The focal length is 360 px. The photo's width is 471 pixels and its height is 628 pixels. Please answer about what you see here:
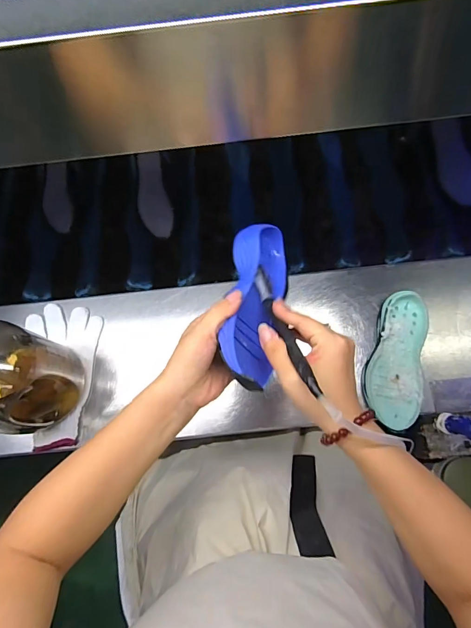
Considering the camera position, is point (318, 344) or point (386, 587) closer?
point (318, 344)

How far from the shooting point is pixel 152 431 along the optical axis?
33.0 cm

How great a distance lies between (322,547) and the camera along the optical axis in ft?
1.183

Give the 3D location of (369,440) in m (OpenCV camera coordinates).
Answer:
(0.108, 0.101, 0.291)

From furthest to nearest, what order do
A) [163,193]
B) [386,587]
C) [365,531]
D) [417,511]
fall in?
1. [163,193]
2. [365,531]
3. [386,587]
4. [417,511]

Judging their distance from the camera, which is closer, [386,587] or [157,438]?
[157,438]

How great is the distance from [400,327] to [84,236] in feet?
1.880

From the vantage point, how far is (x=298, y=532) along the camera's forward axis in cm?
38.2

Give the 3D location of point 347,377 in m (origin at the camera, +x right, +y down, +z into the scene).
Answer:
(0.096, 0.054, 0.309)

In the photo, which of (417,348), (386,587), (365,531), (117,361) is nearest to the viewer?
(386,587)

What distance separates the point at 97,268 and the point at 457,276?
2.021ft

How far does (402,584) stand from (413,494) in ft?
0.553

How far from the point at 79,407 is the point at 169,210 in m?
0.364

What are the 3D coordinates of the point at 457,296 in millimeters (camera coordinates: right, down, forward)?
(352, -28, 557)

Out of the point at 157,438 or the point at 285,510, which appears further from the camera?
the point at 285,510

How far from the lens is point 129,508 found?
0.556 m

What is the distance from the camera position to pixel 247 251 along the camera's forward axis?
0.397 m

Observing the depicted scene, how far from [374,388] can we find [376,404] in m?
0.021

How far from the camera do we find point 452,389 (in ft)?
1.701

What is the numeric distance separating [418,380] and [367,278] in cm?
17.4

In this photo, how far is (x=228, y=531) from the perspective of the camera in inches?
15.03

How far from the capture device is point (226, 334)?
0.332 m

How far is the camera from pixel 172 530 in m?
0.431
